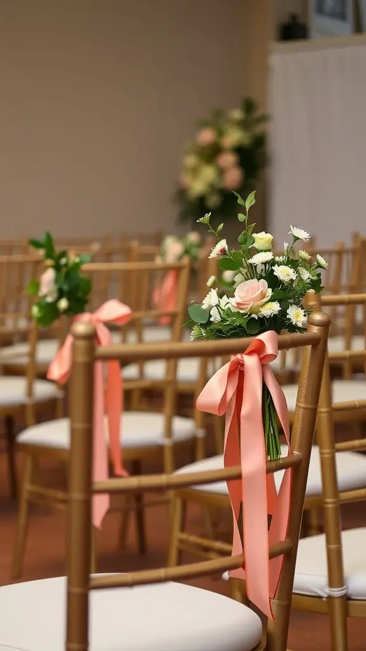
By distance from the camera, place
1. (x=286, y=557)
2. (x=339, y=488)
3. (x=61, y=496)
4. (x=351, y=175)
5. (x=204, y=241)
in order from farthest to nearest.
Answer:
(x=204, y=241) > (x=351, y=175) > (x=61, y=496) > (x=339, y=488) > (x=286, y=557)

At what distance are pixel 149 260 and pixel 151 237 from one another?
3.30ft

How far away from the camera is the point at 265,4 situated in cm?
795

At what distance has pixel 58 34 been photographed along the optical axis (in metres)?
7.32

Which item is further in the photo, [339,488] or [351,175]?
[351,175]

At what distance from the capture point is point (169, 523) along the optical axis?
3816mm

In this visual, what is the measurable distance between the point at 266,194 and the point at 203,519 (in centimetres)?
483

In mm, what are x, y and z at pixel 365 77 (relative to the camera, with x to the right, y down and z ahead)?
(1206, -1634, 6816)

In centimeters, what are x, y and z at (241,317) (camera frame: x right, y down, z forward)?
(9, -1, 152)

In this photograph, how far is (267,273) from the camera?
60.9 inches

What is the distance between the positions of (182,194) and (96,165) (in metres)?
0.67

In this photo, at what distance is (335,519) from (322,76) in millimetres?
5619

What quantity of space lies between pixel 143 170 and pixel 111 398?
5400mm

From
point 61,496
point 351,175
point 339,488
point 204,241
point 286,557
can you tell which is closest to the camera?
point 286,557

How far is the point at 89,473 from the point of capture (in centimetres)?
116

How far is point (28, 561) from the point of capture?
3354mm

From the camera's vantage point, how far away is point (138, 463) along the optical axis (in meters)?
3.35

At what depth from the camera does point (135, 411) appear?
11.8ft

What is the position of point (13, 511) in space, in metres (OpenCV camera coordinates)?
(-0.66, 0.73, 4.04)

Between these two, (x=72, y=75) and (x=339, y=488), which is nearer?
(x=339, y=488)

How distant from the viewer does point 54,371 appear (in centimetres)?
281

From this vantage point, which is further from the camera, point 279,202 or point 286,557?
point 279,202

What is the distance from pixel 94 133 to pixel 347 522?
458 centimetres
